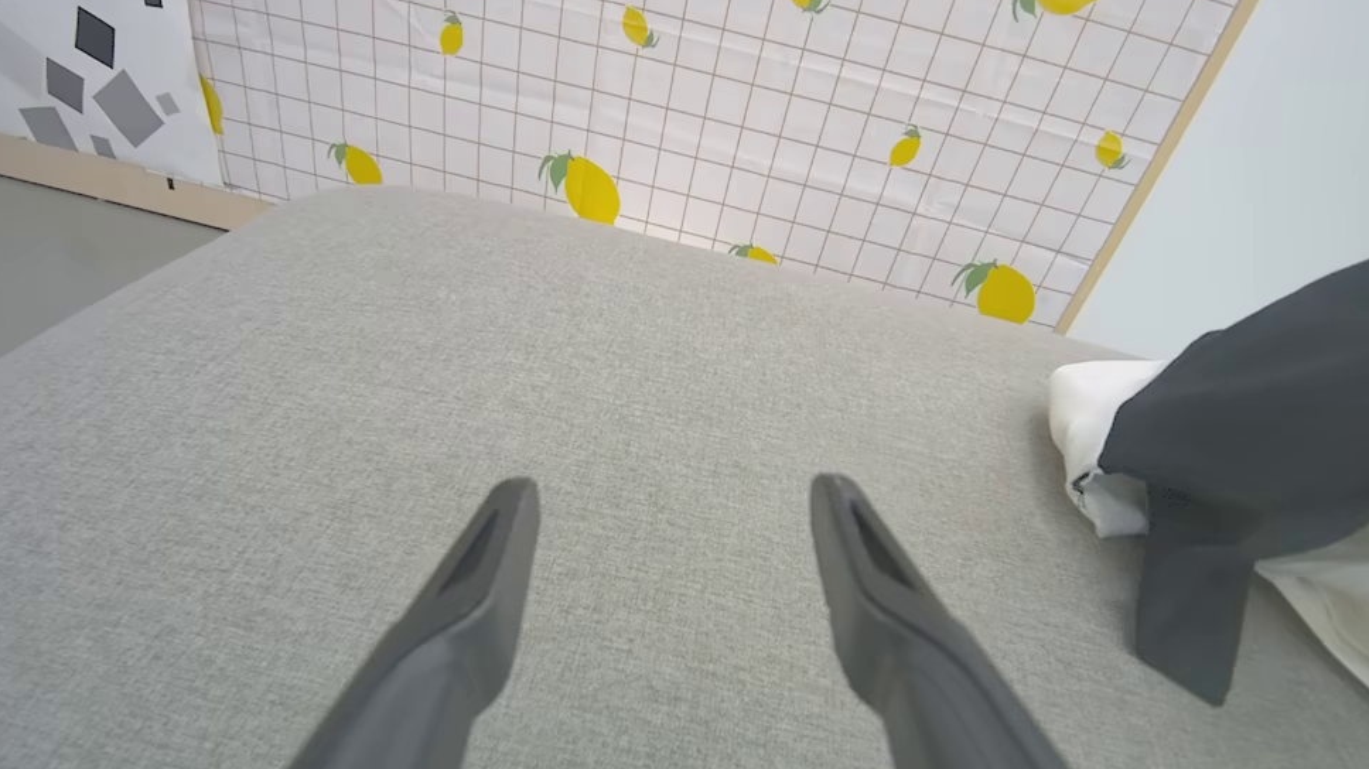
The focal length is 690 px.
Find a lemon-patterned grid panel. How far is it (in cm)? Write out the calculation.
Position in the image: (662, 108)
Endpoints: (219, 148), (1174, 148)
Span in pixels = 1174 - 219 = 955 px
Actual span ≈ 125.3 cm
Depth = focal length * actual span / span in pixels = 690 * 125.3 / 955 = 90.5 cm
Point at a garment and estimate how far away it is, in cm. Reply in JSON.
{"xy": [1327, 419], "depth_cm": 19.8}
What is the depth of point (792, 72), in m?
0.814
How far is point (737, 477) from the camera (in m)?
0.262
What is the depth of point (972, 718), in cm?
6.6
